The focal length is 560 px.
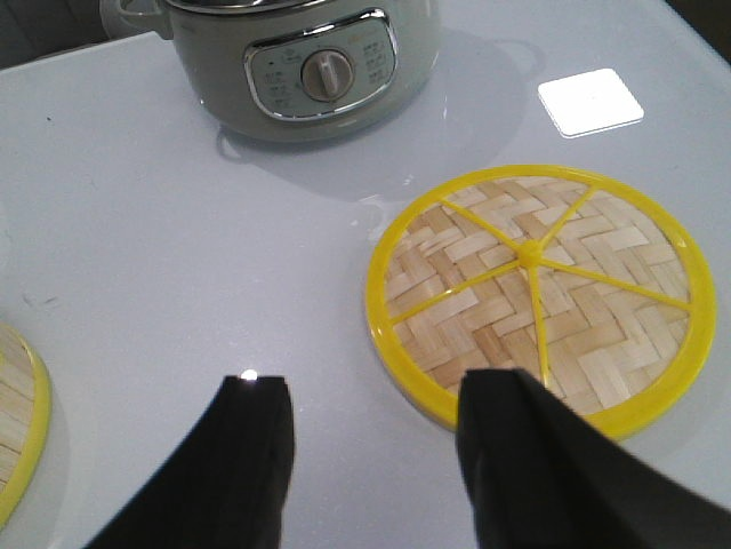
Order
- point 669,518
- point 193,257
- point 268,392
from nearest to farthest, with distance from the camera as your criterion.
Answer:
point 669,518, point 268,392, point 193,257

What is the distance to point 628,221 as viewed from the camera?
38.4 cm

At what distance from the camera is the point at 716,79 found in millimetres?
490

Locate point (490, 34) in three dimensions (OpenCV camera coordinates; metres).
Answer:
(0.133, -0.233, 0.583)

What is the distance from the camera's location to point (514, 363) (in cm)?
33.3

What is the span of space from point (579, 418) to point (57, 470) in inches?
15.00

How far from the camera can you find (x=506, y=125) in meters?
0.499

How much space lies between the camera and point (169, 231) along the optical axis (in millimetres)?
486

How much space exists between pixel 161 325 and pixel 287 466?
0.352 metres

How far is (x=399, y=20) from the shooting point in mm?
449

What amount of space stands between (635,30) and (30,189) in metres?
0.607

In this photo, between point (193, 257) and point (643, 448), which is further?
point (193, 257)

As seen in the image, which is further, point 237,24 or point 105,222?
point 105,222

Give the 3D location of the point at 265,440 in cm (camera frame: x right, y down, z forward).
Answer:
(-1.4, 2.7, 8.4)

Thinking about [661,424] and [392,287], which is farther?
[392,287]

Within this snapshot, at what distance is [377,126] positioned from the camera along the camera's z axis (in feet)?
1.727

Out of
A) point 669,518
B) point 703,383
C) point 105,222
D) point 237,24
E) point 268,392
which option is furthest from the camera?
point 105,222

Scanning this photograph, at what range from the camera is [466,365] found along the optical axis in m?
0.340

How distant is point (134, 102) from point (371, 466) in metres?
0.476

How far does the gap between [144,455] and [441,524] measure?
19.3 cm

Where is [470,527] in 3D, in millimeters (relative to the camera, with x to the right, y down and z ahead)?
(59, 146, 310)

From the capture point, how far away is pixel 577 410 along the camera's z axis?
0.317 m

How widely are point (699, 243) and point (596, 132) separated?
0.131 metres
